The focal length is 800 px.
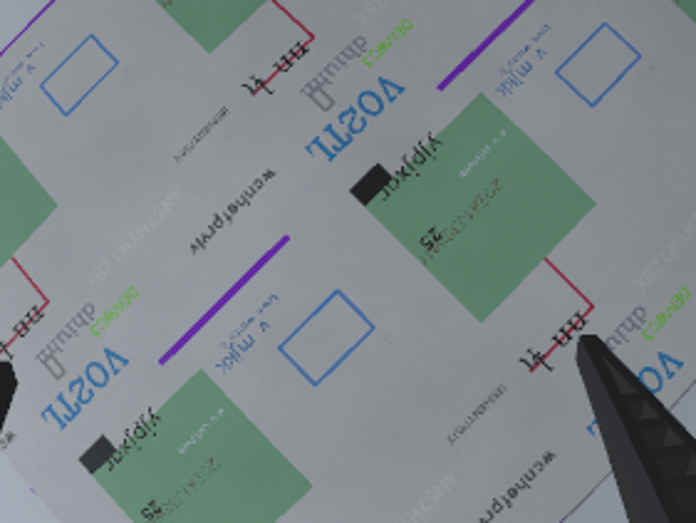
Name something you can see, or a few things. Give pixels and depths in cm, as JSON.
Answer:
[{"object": "box", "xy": [352, 224], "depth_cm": 18.0}]

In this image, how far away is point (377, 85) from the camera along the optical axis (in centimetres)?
18.3

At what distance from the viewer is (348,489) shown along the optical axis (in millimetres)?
174

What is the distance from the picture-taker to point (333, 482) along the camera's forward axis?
0.572 feet

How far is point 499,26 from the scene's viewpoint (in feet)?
0.596

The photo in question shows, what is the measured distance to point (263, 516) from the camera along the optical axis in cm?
17.5

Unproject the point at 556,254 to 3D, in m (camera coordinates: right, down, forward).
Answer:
(0.047, -0.002, 0.175)

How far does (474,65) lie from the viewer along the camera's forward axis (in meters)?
0.181

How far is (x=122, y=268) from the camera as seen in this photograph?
0.183m

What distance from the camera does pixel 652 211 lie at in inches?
6.87
